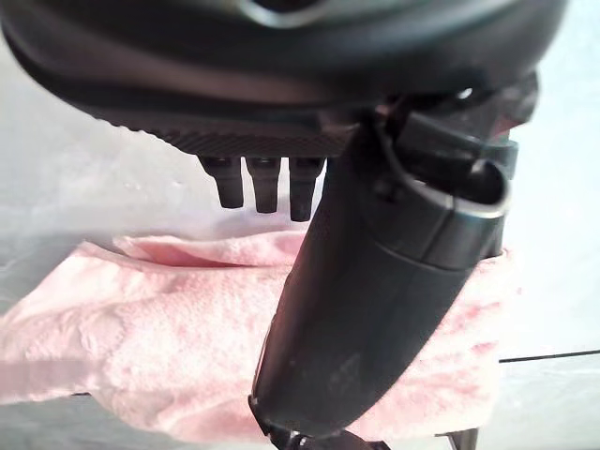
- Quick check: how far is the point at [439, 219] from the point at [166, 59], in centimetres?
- About 5.3 cm, straight-line.
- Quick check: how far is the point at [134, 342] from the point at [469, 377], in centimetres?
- About 23.6 cm, straight-line.
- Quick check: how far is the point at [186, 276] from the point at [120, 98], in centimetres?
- About 18.9 cm, straight-line.
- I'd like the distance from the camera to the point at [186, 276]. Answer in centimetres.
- Somewhere near 22.2 cm.
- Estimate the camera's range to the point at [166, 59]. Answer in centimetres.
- Roughly 4.4 cm from the viewpoint.
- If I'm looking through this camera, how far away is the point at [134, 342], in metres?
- Its depth is about 0.186 m.
